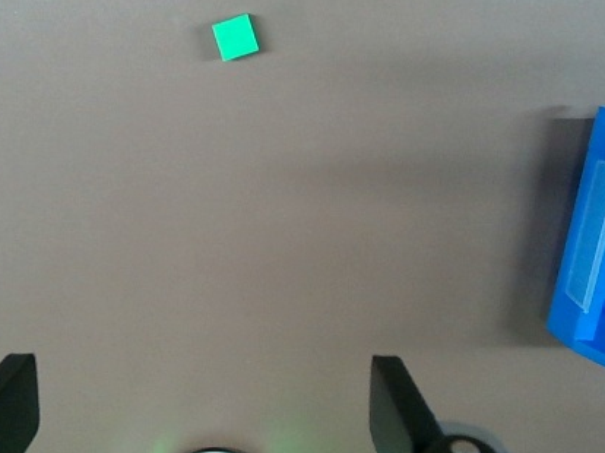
Question: sideways + vertical offset from gripper axis to the small bright green cube near (234, 37)
a: 0 cm right / 16 cm up
b: 0 cm right / 16 cm down
Answer: a

Question: How far forward, along the gripper's axis, is the small bright green cube near (234, 37) from the tips of the jaws?
a: 349 cm
b: 166 cm
c: 79 cm
d: 37 cm
Answer: d

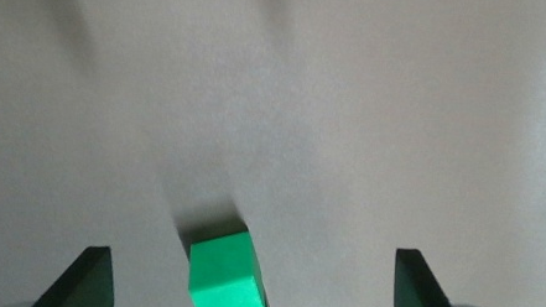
Question: sideways + vertical offset from gripper axis to the small bright green cube near (227, 294)
a: 2 cm left / 4 cm up
b: 2 cm left / 4 cm down
Answer: b

Question: How far forward, along the gripper's axis, is the small bright green cube near (227, 294) from the tips of the jaws?
a: 5 cm
b: 7 cm
Answer: b

